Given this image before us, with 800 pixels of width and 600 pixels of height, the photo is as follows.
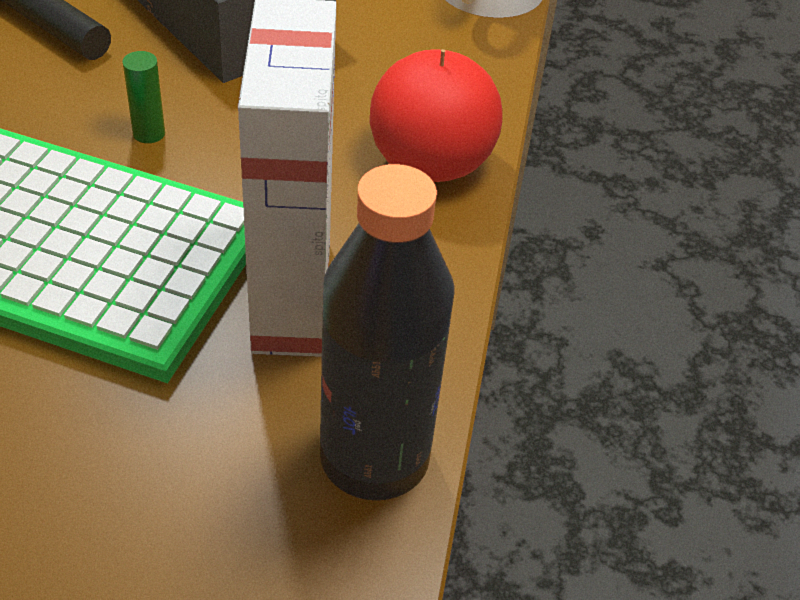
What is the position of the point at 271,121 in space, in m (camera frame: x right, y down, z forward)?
(-0.055, -0.076, 0.476)

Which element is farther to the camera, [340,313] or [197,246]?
[197,246]

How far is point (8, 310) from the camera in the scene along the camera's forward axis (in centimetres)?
58.2

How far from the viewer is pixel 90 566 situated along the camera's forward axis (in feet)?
1.645

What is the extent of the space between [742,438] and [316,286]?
1194 millimetres

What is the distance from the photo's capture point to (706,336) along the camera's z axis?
173.0cm

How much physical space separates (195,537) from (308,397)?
96 millimetres

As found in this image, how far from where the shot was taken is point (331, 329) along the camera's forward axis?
46.2 centimetres

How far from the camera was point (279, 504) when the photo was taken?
20.86 inches

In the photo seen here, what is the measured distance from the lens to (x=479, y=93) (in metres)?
0.648

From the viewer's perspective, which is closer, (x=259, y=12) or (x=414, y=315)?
(x=414, y=315)

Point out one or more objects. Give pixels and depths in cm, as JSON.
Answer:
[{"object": "box", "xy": [287, 171], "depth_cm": 49.7}]

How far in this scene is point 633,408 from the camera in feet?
5.330

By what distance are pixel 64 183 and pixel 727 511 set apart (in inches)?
44.73

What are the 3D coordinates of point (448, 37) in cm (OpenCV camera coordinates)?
(3.5, -18.9, 80.1)

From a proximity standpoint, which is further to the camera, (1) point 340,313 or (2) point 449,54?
(2) point 449,54

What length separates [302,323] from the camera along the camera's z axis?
22.53 inches

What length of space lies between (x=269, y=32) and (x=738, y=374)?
1.326 m
